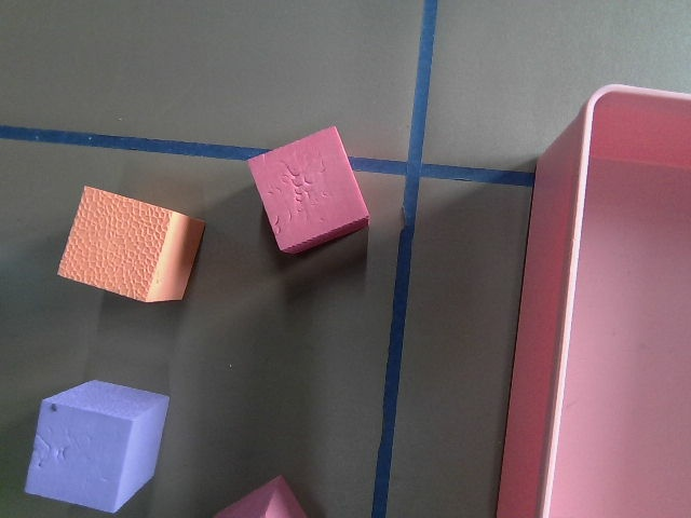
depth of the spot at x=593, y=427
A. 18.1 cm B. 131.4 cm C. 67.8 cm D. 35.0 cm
D
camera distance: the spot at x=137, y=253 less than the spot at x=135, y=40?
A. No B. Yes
B
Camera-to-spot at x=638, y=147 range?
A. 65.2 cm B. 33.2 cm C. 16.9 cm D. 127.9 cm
B
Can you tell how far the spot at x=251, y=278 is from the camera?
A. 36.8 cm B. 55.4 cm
A
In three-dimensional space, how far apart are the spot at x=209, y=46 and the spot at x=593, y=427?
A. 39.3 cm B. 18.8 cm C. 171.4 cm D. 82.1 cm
A
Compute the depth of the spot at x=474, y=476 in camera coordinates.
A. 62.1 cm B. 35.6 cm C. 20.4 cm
B
